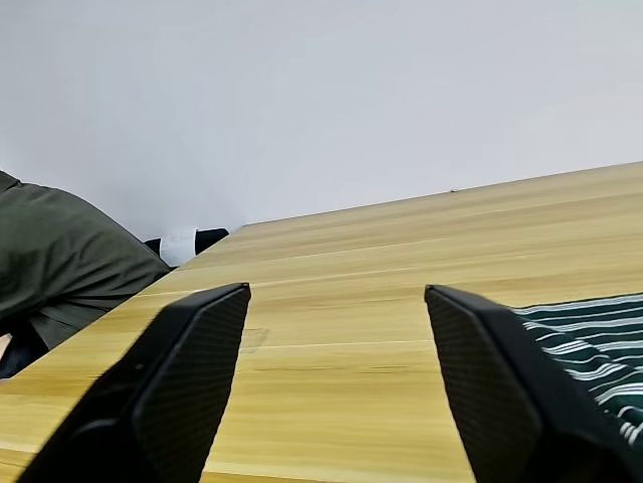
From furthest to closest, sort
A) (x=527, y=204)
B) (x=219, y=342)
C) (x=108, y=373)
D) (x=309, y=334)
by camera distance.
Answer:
(x=527, y=204) > (x=309, y=334) > (x=219, y=342) > (x=108, y=373)

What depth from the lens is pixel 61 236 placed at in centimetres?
70.5

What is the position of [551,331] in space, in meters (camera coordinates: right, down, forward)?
(0.232, 0.072, 0.315)

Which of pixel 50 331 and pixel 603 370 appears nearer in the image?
pixel 603 370

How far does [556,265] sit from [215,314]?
49.3cm

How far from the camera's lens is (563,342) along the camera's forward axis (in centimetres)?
29.9

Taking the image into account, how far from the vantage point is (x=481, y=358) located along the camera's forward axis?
64 mm

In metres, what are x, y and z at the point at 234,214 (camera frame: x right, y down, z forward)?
(-0.303, -0.156, 1.007)

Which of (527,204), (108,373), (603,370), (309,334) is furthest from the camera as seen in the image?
(527,204)

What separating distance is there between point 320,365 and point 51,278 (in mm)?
719

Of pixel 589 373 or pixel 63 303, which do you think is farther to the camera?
pixel 63 303

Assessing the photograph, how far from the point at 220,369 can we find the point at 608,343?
364mm

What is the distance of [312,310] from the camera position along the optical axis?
1.456ft

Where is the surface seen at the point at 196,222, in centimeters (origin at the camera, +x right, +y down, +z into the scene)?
(-44.9, -13.5, 105.3)

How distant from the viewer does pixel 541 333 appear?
0.32 meters

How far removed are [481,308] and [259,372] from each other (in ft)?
1.07

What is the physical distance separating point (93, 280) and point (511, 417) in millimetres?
918

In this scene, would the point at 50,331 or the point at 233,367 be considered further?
the point at 50,331

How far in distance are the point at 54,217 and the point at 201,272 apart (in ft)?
1.20

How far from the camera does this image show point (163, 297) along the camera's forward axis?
60.9cm

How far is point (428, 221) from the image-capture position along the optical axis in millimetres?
658

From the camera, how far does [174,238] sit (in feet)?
3.52

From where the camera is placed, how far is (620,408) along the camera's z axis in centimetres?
22.9
